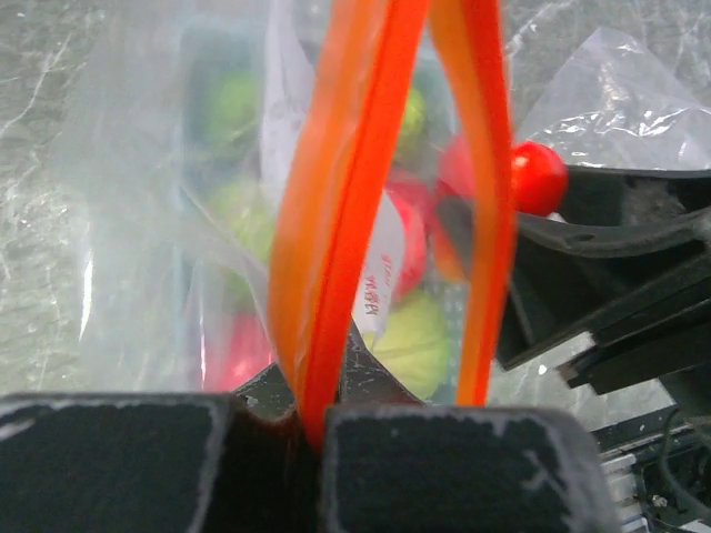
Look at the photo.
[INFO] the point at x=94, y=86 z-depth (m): 0.35
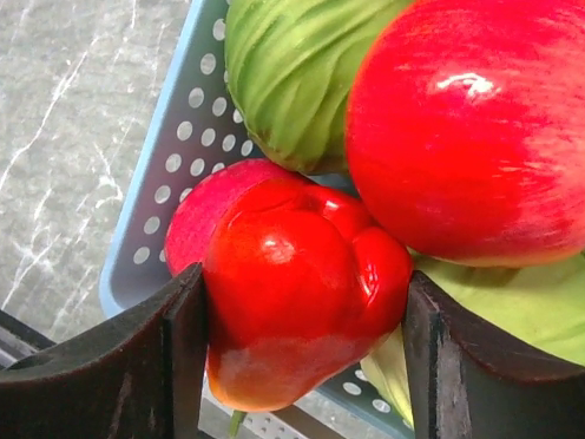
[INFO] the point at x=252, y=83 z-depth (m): 0.16
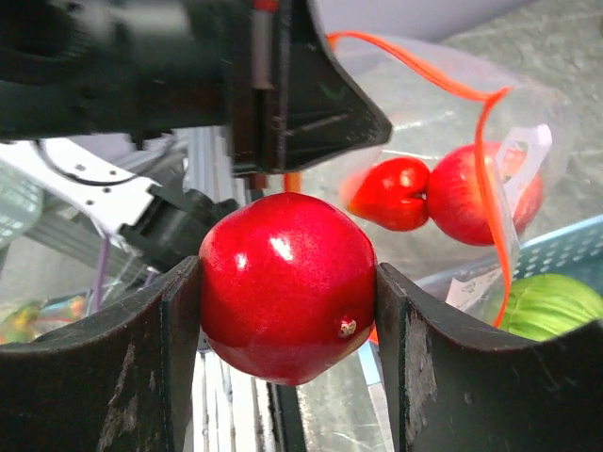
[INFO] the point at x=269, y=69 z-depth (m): 0.15
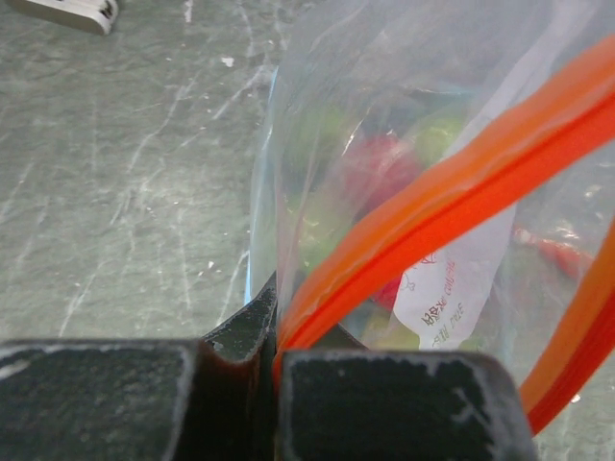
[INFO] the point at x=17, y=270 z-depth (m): 0.35
